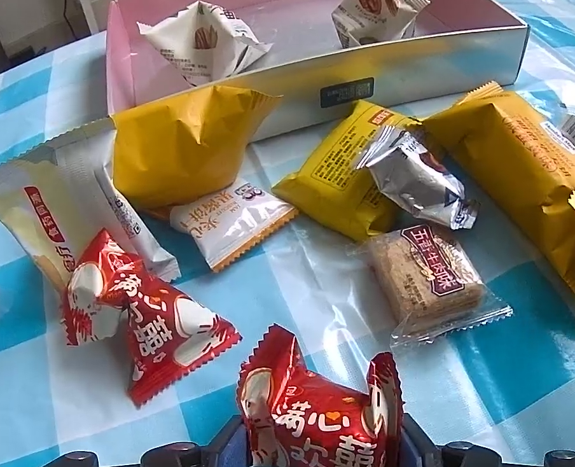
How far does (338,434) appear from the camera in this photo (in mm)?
126

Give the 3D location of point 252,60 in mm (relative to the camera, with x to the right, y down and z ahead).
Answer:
(-24, -114, 297)

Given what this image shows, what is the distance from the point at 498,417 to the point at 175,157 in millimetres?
171

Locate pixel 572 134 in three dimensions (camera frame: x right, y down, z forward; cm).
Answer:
(16.1, -6.3, 23.6)

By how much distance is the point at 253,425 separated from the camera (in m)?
0.136

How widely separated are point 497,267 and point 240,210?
122 millimetres

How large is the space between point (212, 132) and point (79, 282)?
3.25 inches

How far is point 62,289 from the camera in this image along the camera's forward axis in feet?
0.653

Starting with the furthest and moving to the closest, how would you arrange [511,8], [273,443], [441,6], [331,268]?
[511,8], [441,6], [331,268], [273,443]

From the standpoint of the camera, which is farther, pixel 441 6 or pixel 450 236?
pixel 441 6

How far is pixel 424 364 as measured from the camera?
0.179m

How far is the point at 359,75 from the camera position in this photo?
0.257 meters

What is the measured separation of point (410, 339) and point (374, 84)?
0.503 feet

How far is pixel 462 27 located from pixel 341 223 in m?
0.218

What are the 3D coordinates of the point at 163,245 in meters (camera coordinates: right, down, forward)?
(-0.062, 0.005, 0.233)

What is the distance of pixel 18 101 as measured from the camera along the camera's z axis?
34.7cm

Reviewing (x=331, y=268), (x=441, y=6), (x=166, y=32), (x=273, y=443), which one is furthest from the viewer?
(x=441, y=6)

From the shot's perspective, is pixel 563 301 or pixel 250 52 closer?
pixel 563 301

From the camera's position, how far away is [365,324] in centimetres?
19.3

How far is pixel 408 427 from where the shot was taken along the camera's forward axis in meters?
0.117

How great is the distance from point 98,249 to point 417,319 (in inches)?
5.11

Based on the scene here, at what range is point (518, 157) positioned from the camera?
0.194 m

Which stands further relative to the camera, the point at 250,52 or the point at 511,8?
the point at 511,8
